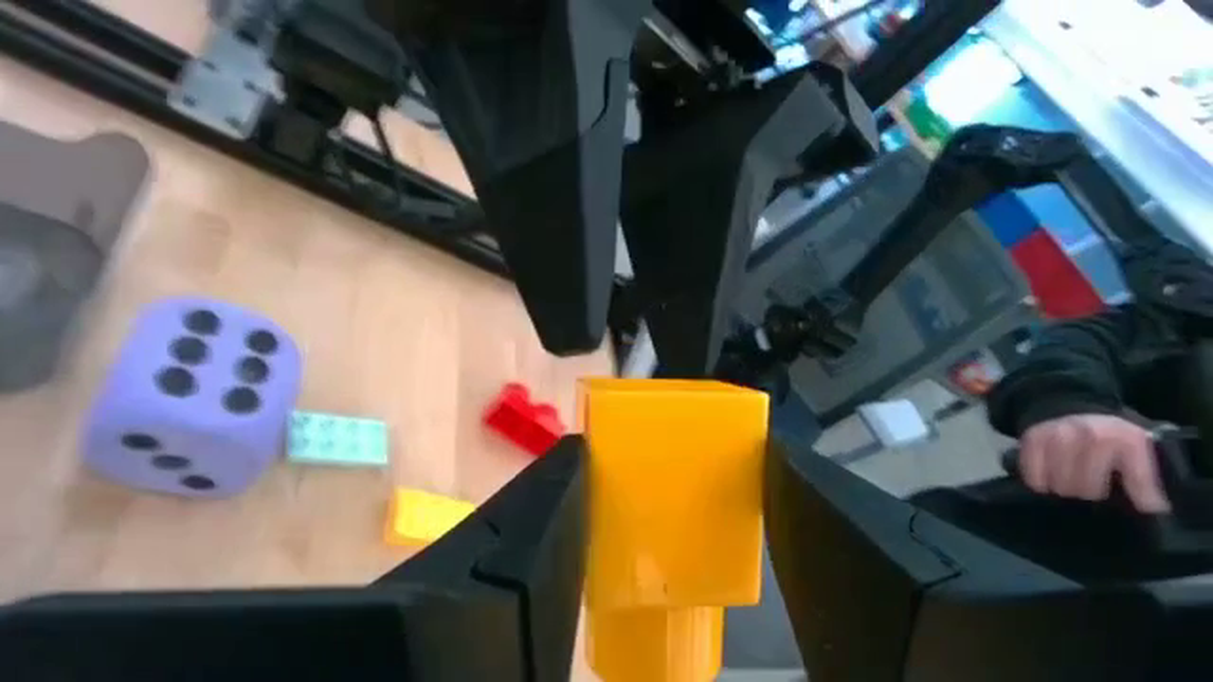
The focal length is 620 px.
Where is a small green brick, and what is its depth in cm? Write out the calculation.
Pixel: (338, 442)
Opposite edges: (337, 465), (340, 416)
Size in the image = √((340 − 337)² + (465 − 416)²) = 49 px
Physical size ≈ 3.3 cm
Depth = focal length × physical size ÷ size in the image = 620 × 3.3 ÷ 49 = 41.8 cm
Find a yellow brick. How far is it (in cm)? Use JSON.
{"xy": [423, 512], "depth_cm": 40.1}
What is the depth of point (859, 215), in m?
1.407
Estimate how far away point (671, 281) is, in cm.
14.8
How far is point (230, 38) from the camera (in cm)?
50.7
